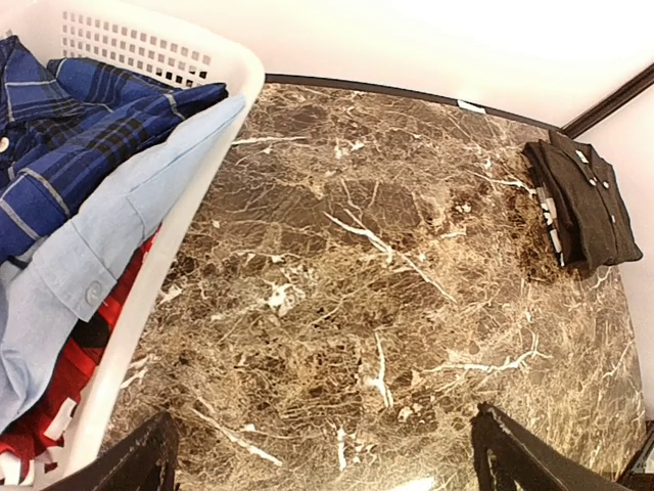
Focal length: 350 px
**Which way — right or left — should the gripper move to back off from the basket seen at (x=128, y=36)?**
right

**Relative to the basket seen at (x=128, y=36), where is the plaid shirt seen at (x=78, y=117) along the camera's left/right, up/down and forward/back axes?**
2.7 centimeters to the left, 7.6 centimeters down, 1.2 centimeters back

**Is the plaid shirt seen at (x=78, y=117) a place that the light-blue garment seen at (x=78, y=263) reaches by moving closer to the camera or farther from the camera?**
farther

**To reach the basket seen at (x=128, y=36) in this image, which way should the light-blue garment seen at (x=78, y=263) go vertically?**
up

**If the robot moves its gripper to the right, does the gripper move toward the light-blue garment seen at (x=78, y=263)?**
no

